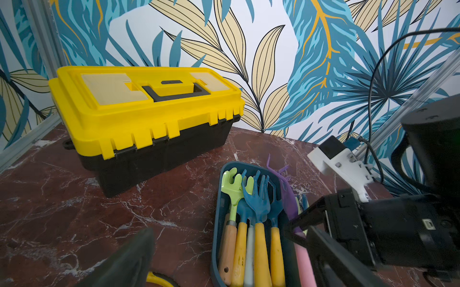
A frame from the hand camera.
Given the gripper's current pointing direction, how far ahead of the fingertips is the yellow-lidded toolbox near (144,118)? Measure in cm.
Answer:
18.0 cm along the approach axis.
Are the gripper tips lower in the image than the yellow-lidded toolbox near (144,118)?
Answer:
Yes.
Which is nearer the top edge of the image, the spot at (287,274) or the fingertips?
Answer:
The fingertips are nearer the top of the image than the spot at (287,274).
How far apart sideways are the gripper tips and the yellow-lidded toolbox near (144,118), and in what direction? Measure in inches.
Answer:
Estimate: 5.3 in left.
